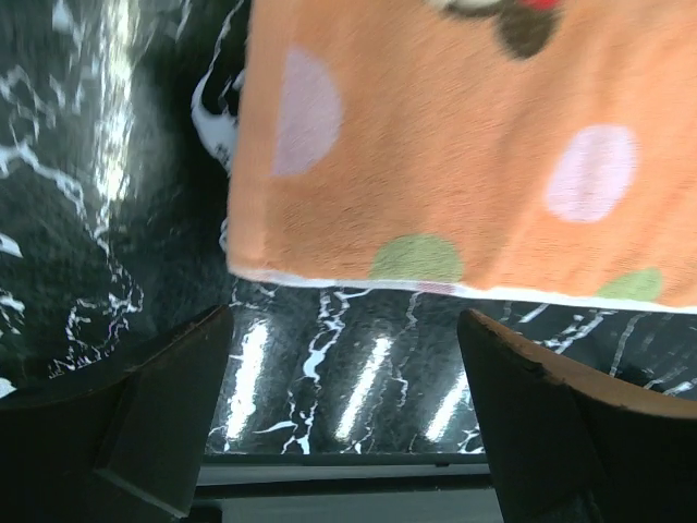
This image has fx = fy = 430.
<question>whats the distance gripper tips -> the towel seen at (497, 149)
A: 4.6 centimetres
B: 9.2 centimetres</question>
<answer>B</answer>
